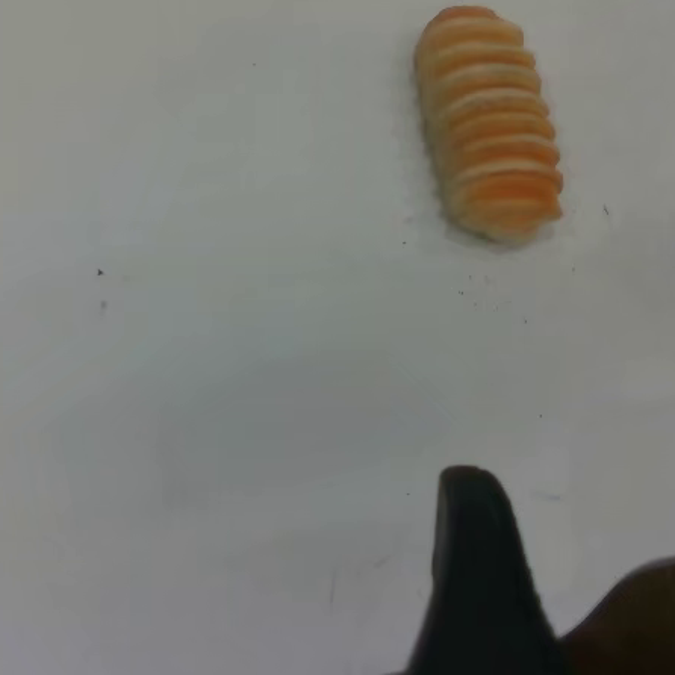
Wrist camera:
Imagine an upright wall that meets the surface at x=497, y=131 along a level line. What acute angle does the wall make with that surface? 88°
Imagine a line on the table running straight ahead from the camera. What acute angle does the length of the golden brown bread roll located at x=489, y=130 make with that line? 3°
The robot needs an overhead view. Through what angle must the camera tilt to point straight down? 27°
